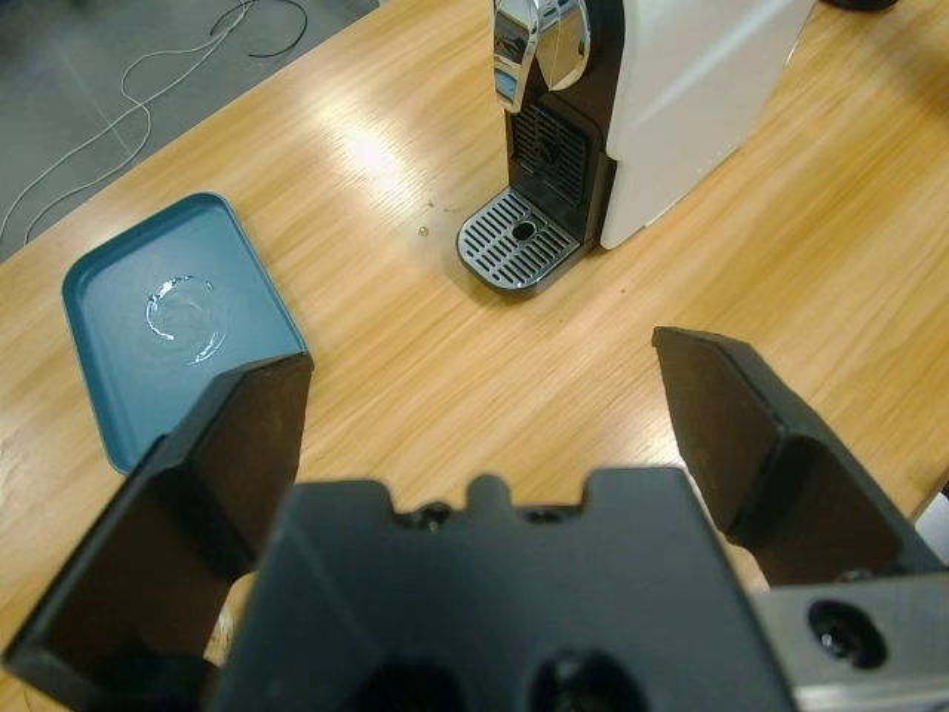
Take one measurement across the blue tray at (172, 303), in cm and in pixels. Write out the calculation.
True span ≈ 16.9 cm
Edge pixels: (85, 375), (264, 273)
Span in pixels = √((264 − 85)² + (375 − 273)²) = 206 px
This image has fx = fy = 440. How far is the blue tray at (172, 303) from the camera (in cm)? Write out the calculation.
Depth = focal length × true span / span in pixels = 440 × 16.9 / 206 = 36.1 cm
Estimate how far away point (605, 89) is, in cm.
22.7
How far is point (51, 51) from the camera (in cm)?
184.8
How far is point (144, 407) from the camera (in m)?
0.357
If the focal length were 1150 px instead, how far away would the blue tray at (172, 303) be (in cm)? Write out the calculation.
Depth = focal length × true span / span in pixels = 1150 × 16.9 / 206 = 94.3 cm
